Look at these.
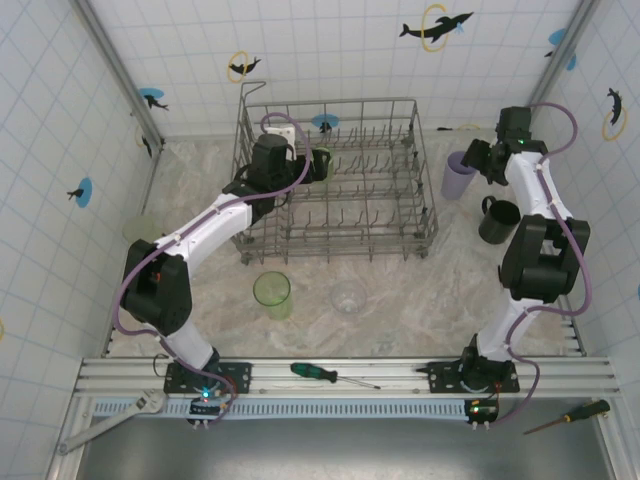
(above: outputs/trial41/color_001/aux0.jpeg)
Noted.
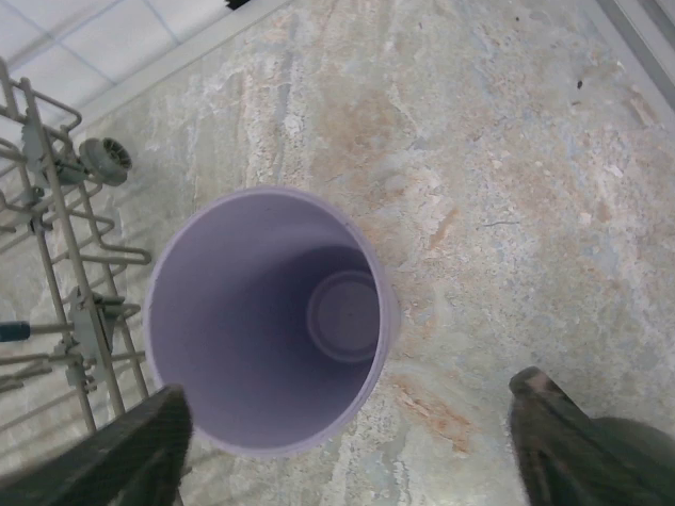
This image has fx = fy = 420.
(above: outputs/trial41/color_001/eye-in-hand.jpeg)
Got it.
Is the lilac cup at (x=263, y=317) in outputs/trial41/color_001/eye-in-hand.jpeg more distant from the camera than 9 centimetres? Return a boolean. True
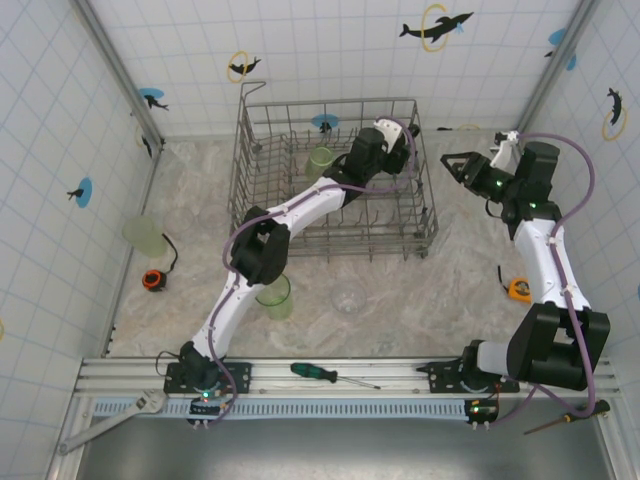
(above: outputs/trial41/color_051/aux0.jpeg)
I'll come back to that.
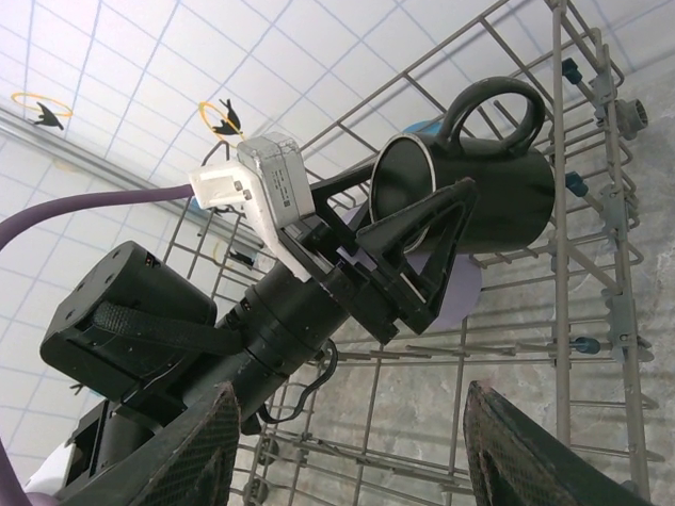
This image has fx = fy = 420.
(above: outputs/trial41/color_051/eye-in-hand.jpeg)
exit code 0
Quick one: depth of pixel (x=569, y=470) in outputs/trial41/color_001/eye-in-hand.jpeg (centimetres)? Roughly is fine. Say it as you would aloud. Seven centimetres
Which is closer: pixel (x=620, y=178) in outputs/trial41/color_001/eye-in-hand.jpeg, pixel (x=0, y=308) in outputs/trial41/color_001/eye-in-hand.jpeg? Pixel (x=620, y=178) in outputs/trial41/color_001/eye-in-hand.jpeg
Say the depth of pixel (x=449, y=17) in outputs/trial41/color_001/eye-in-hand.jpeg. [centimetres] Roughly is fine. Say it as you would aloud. Twenty-seven centimetres
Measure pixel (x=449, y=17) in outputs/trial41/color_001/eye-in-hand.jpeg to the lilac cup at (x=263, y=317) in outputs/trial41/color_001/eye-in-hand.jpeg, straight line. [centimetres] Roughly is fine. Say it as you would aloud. Twenty-two centimetres
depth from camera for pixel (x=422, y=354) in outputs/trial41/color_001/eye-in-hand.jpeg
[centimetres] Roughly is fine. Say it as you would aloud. Twenty-four centimetres
